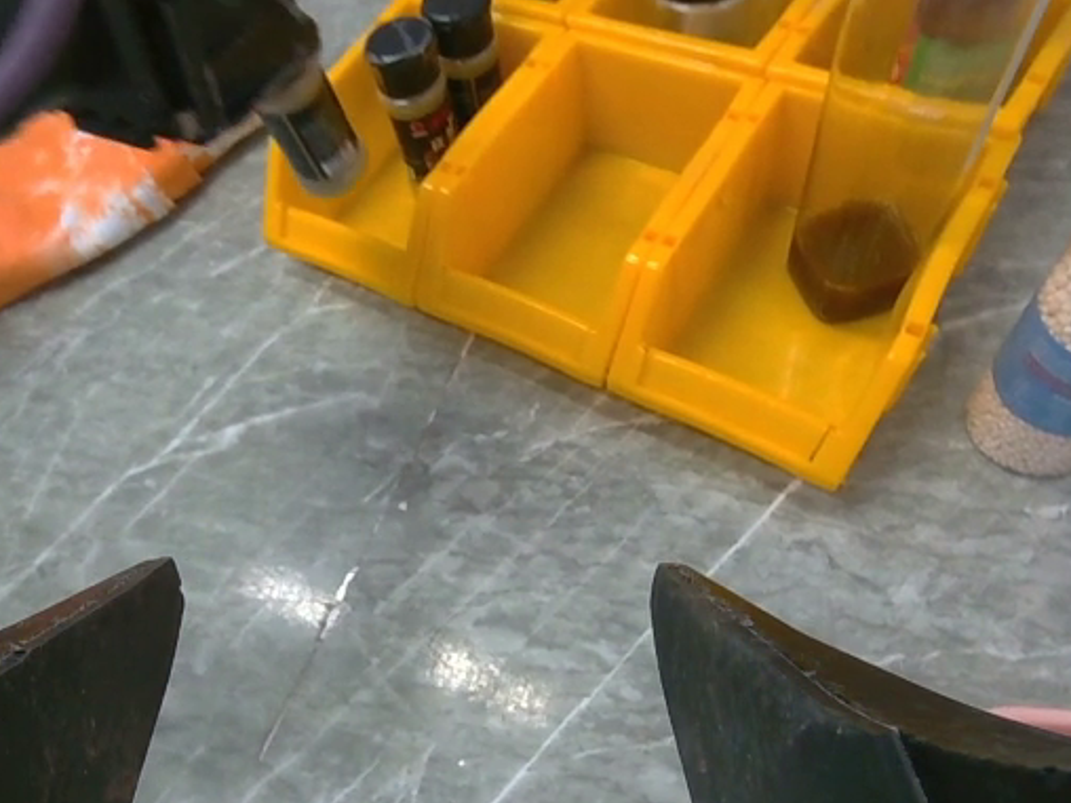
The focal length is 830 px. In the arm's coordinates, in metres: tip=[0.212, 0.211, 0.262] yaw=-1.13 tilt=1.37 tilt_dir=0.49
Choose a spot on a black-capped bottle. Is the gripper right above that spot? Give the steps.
Black-capped bottle: at (403, 47)
Spot straight below the gripper: (567, 784)
Error right in the image ≈ -0.052 m
Error up in the image ≈ 0.365 m
Image right, in the arm's axes = (cos(yaw), sin(yaw)) = (cos(-1.13), sin(-1.13)) = (0.427, -0.904)
Image up, in the arm's axes = (-sin(yaw), cos(yaw)) = (0.904, 0.427)
Move = error right * image right + error up * image up = -0.052 * (0.427, -0.904) + 0.365 * (0.904, 0.427) = (0.308, 0.203) m
Target = tip + move = (0.212, 0.211) + (0.308, 0.203) = (0.520, 0.414) m
Distance to move = sqrt(0.308^2 + 0.203^2) = 0.369 m
Lined up (within 0.02 m)? 0.369 >= 0.02, so no
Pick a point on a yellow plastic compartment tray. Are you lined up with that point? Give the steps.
Yellow plastic compartment tray: at (604, 222)
Spot straight below the gripper: (567, 784)
Error right in the image ≈ 0.044 m
Error up in the image ≈ 0.320 m
Image right, in the arm's axes = (cos(yaw), sin(yaw)) = (cos(-1.13), sin(-1.13)) = (0.427, -0.904)
Image up, in the arm's axes = (-sin(yaw), cos(yaw)) = (0.904, 0.427)
Move = error right * image right + error up * image up = 0.044 * (0.427, -0.904) + 0.320 * (0.904, 0.427) = (0.308, 0.097) m
Target = tip + move = (0.212, 0.211) + (0.308, 0.097) = (0.520, 0.308) m
Distance to move = sqrt(0.308^2 + 0.097^2) = 0.323 m
Lined up (within 0.02 m)? 0.323 >= 0.02, so no
